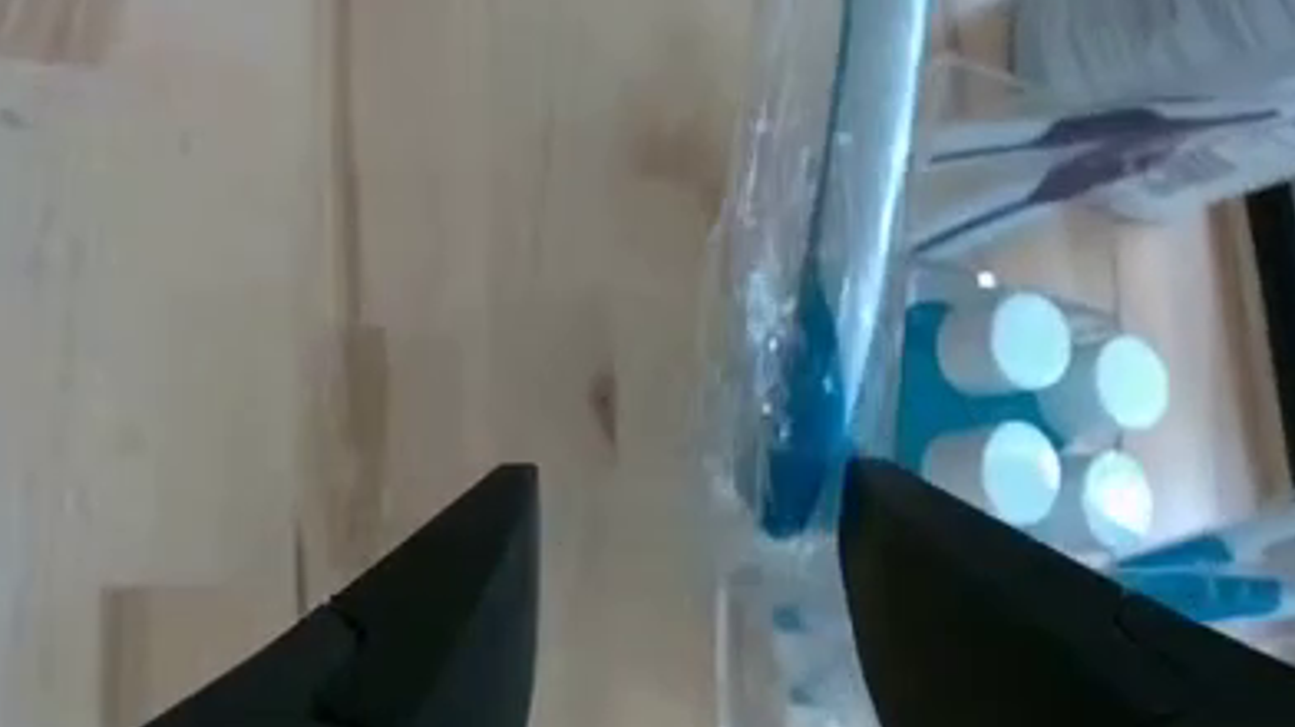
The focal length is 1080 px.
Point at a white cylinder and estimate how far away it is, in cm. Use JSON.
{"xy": [992, 464], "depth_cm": 23.1}
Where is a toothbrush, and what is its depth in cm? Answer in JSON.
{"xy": [867, 143], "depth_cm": 11.9}
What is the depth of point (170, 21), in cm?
27.7
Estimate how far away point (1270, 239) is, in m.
0.41
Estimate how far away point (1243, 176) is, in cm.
34.8
